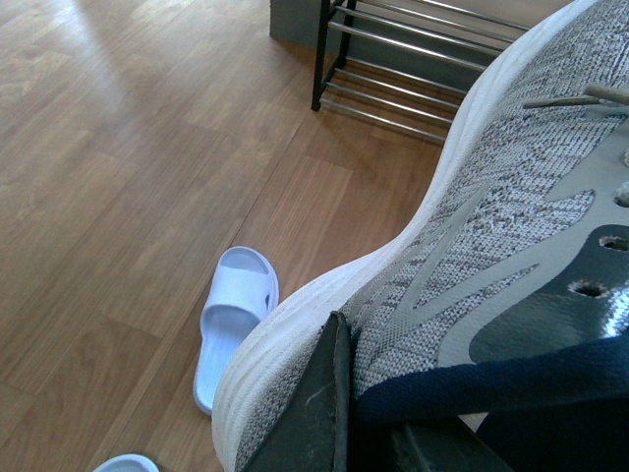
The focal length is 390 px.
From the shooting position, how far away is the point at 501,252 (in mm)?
72

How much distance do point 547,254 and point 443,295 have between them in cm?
1.9

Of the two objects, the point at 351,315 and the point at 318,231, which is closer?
the point at 351,315

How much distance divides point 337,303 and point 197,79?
34.90 inches

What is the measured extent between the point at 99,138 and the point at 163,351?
1.521 ft

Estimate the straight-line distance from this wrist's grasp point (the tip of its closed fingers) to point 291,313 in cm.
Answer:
3.9

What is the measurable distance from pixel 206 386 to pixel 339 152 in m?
0.487

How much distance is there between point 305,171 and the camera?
0.739 m

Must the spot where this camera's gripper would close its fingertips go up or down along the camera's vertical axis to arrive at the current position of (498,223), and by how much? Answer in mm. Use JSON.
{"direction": "up", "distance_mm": 25}

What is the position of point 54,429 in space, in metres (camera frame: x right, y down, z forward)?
(-0.318, 0.230, 0.477)

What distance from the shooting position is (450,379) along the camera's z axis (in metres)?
0.061

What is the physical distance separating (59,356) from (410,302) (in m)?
0.592

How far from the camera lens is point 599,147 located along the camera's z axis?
8.6 centimetres

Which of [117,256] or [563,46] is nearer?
[563,46]

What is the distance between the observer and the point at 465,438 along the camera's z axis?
58 mm

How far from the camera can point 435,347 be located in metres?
0.064

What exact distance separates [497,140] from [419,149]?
69.7 cm

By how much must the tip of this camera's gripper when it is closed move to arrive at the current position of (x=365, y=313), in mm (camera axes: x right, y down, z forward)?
(2, -6, -18)

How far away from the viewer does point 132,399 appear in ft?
1.635

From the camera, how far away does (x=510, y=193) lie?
0.281 ft

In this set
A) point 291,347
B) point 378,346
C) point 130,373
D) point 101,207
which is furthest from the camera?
point 101,207

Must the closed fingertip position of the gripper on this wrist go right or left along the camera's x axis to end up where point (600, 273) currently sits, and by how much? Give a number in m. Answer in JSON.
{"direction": "right", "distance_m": 0.036}

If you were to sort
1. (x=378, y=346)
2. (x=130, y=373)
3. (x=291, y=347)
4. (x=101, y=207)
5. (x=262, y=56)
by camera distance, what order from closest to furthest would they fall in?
(x=378, y=346)
(x=291, y=347)
(x=130, y=373)
(x=101, y=207)
(x=262, y=56)

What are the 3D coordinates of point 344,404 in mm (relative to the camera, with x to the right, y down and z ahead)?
(5, 27, 64)

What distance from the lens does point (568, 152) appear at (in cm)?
8.9

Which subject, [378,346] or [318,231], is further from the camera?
[318,231]

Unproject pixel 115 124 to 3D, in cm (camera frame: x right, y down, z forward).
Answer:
(-39.6, -23.4, 77.8)
